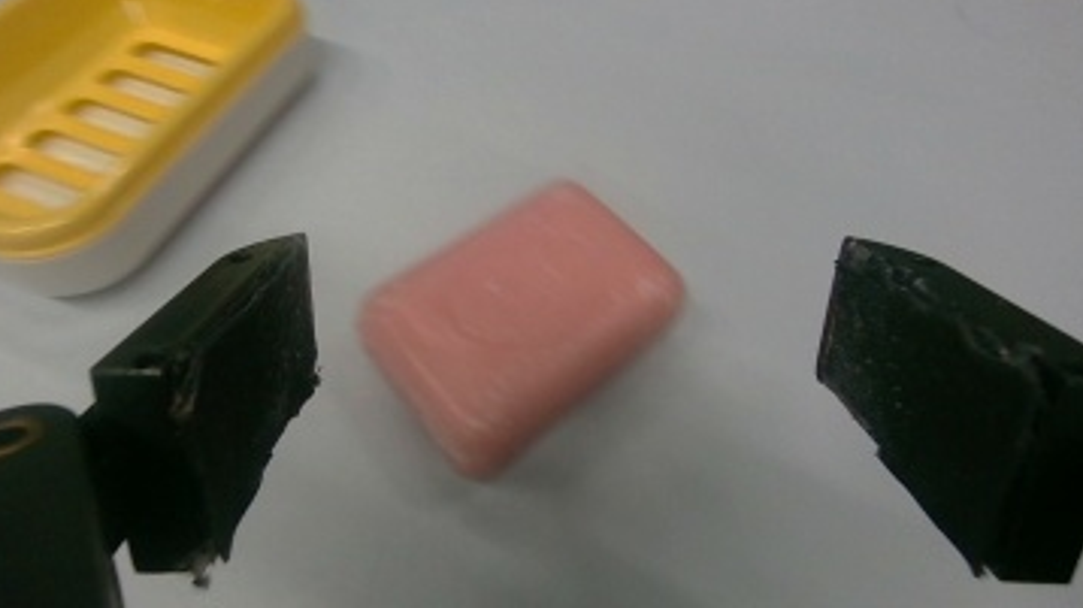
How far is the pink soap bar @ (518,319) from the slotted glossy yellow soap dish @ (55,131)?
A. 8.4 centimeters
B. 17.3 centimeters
B. 17.3 centimeters
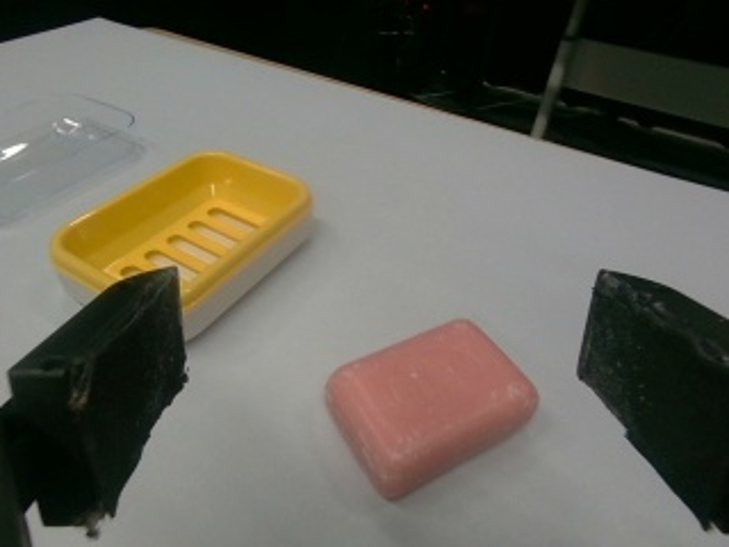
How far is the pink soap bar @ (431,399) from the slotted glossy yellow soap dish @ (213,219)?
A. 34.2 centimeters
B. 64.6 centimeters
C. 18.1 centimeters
C. 18.1 centimeters
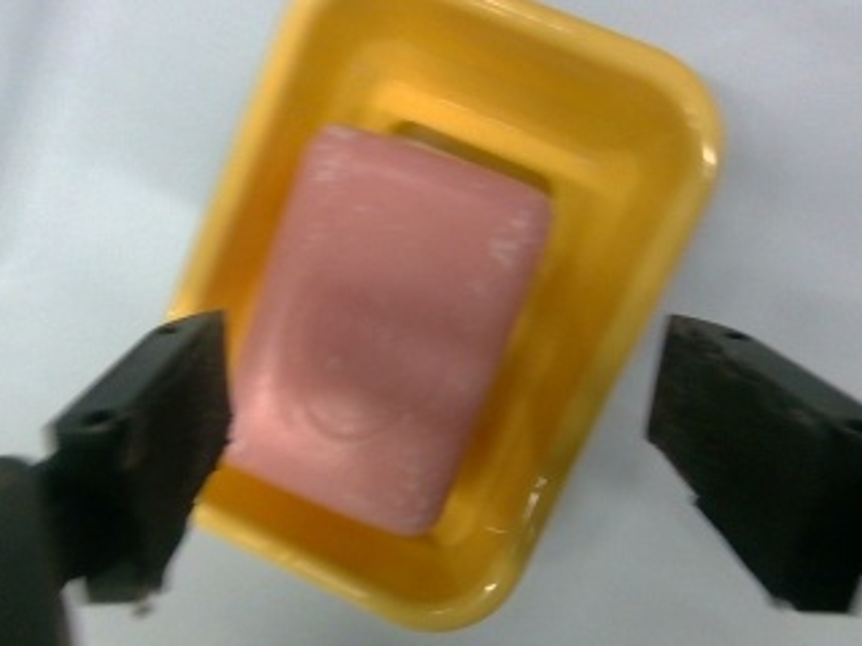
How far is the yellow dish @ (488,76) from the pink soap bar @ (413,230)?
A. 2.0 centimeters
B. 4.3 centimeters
B. 4.3 centimeters
